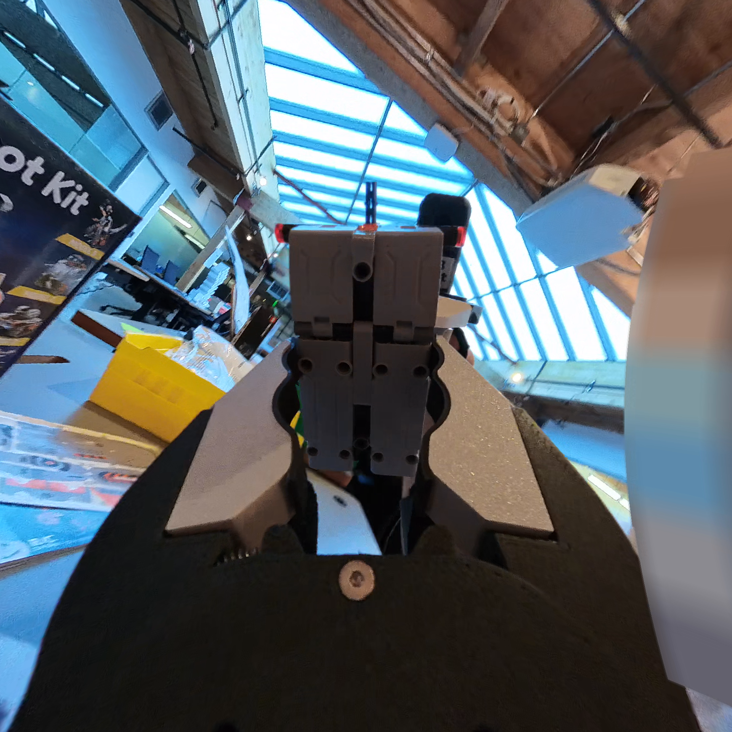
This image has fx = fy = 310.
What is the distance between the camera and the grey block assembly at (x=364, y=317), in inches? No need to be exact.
5 in
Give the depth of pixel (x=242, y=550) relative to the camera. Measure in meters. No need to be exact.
0.07 m
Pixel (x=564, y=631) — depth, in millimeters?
44 mm
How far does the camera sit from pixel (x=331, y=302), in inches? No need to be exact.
5 in
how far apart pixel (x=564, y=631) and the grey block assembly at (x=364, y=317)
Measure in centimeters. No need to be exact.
10 cm
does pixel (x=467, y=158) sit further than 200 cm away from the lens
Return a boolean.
True
